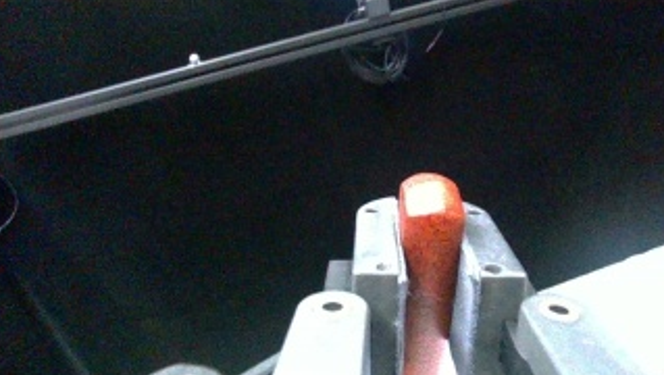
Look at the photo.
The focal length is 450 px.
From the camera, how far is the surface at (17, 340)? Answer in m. 1.113 meters
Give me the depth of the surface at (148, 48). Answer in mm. 908 millimeters
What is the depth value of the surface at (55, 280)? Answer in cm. 107.2 centimeters
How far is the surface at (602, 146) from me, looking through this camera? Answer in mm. 1070 millimeters
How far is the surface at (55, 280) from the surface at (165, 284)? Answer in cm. 23.7 centimeters
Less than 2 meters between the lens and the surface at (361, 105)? Yes
